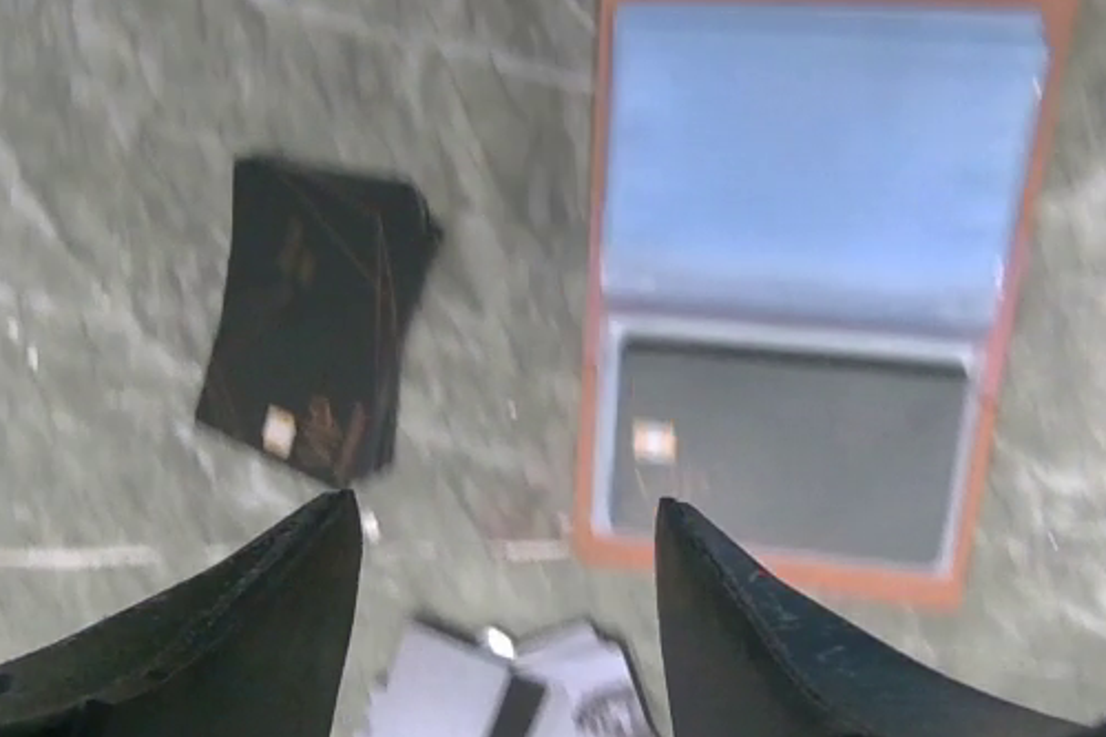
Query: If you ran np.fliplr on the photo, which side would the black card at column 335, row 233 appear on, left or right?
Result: right
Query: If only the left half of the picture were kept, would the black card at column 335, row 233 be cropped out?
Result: no
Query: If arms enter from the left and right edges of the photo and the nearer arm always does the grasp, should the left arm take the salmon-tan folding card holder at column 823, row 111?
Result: no
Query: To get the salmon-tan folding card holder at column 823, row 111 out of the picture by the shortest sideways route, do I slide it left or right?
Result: right
